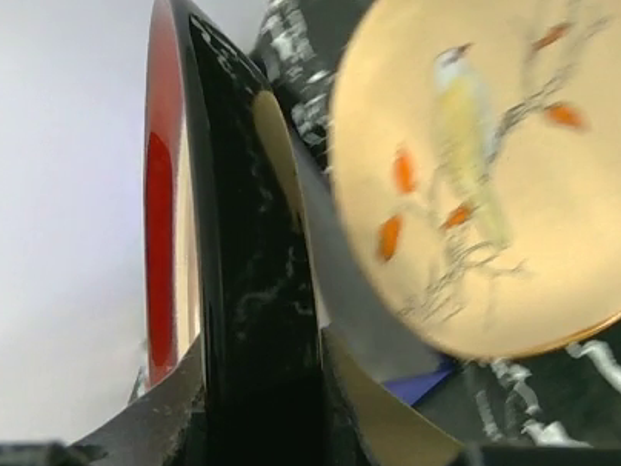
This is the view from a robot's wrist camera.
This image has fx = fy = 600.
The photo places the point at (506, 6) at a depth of 278 millimetres.
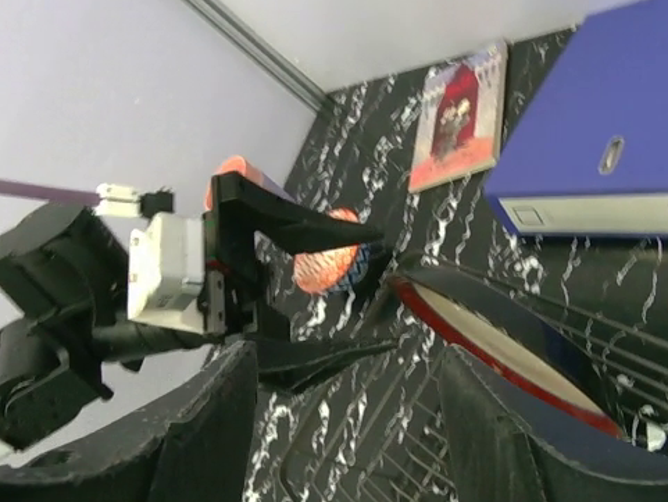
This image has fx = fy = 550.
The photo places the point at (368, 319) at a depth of 665 millimetres.
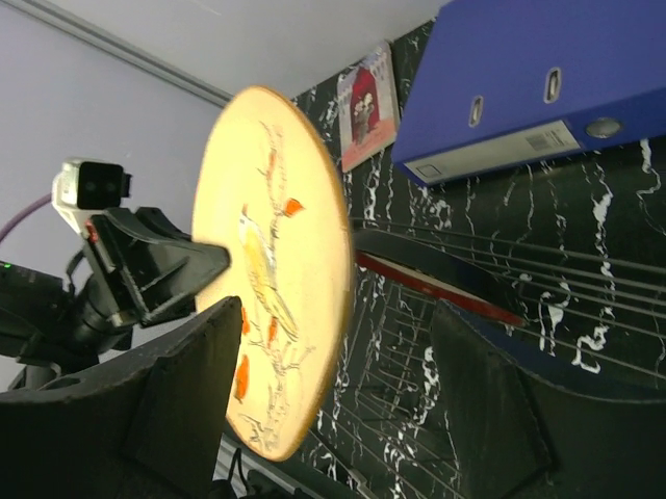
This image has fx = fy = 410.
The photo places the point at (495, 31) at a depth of 475 millimetres.
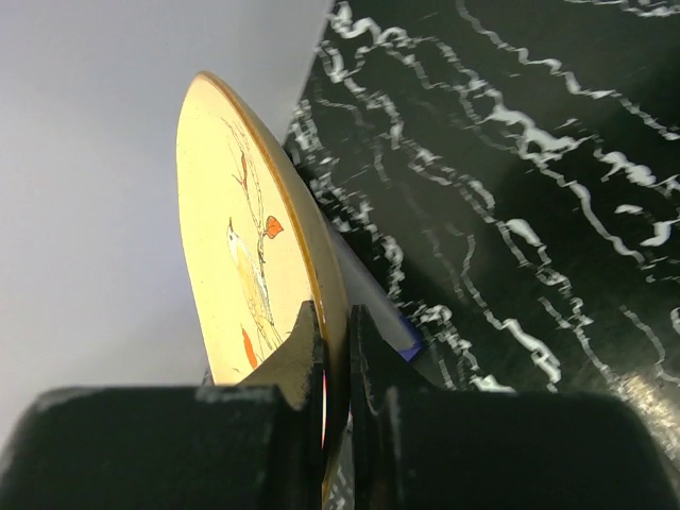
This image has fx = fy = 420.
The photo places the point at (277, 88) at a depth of 436 millimetres.
